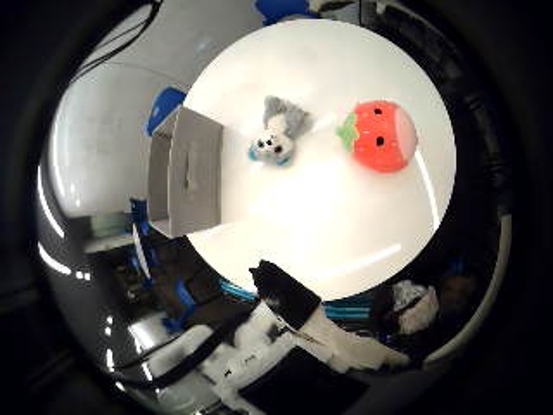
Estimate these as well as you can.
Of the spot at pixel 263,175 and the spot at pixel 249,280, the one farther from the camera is the spot at pixel 249,280.
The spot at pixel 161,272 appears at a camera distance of 3.072 m.
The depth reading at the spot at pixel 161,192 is 0.390 m.
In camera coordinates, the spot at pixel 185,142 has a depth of 0.262 m.
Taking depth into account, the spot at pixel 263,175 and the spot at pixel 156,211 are 0.417 m apart.
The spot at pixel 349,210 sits 0.237 m from the camera.
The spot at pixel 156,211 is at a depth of 0.375 m.
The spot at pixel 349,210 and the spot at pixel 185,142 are 0.399 m apart.
